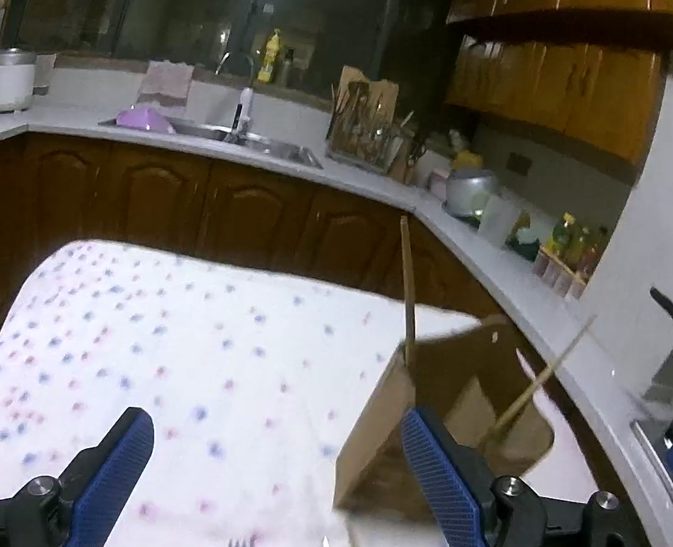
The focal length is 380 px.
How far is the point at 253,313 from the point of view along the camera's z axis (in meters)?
0.478

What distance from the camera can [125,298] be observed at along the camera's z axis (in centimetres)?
40.8

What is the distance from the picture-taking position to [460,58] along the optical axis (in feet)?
5.394

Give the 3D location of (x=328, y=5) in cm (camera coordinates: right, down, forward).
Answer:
(2.5, -133.6, 153.5)

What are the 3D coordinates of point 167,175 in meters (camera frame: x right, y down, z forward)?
(-0.539, -0.333, 1.116)

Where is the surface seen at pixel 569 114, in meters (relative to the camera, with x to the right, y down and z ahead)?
(0.770, -0.519, 0.968)

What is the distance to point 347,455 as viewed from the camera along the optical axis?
0.301 meters

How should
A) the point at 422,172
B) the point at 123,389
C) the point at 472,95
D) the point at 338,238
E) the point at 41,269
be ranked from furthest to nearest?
1. the point at 422,172
2. the point at 472,95
3. the point at 338,238
4. the point at 41,269
5. the point at 123,389

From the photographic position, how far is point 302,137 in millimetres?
1648

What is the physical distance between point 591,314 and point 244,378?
944 millimetres

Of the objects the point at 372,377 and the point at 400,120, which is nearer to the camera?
the point at 372,377

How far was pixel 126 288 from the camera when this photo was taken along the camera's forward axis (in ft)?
1.399

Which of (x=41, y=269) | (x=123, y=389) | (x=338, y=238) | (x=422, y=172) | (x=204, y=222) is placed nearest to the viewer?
(x=123, y=389)

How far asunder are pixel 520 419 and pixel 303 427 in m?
0.208

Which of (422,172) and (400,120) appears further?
(422,172)

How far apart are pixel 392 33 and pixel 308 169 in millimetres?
1055

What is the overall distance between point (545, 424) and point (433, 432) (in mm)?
235

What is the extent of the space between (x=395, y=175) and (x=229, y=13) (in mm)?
1131

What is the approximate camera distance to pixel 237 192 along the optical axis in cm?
119.8

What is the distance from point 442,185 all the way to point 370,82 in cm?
55.0

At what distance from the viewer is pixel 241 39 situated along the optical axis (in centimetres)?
152.9

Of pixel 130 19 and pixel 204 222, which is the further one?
pixel 130 19

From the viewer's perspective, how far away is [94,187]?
106.7 centimetres
